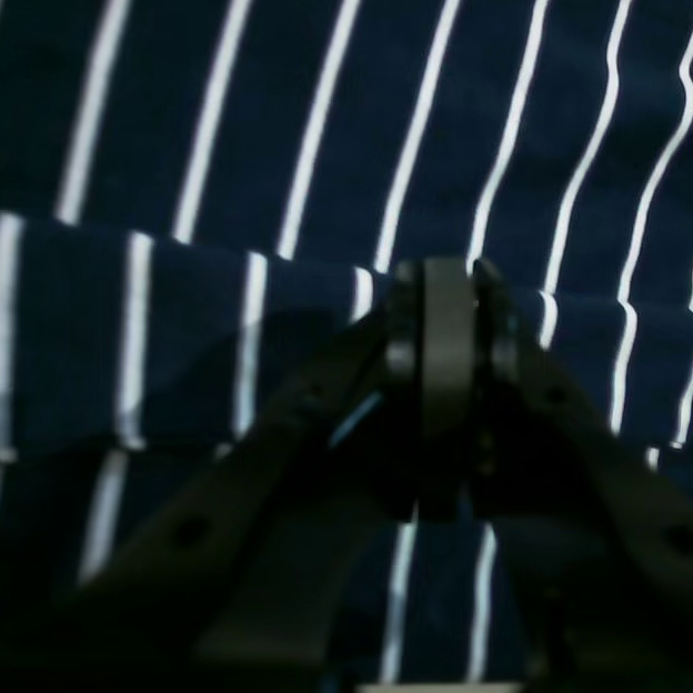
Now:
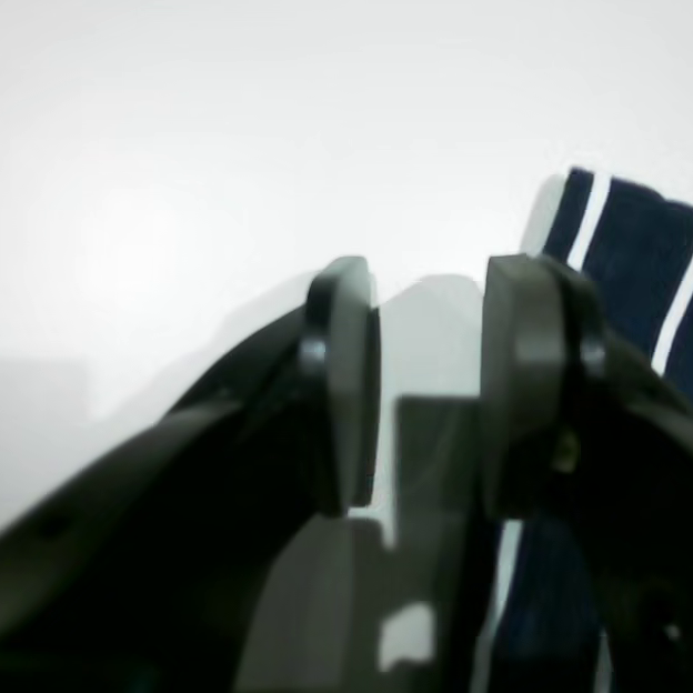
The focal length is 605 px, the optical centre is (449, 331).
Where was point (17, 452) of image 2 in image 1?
out of view
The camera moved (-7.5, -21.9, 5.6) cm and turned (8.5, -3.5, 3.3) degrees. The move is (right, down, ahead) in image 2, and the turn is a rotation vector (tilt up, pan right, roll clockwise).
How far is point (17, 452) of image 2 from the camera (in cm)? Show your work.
In image 1: out of view, so can't triangulate
Depth ≈ 11.7 cm
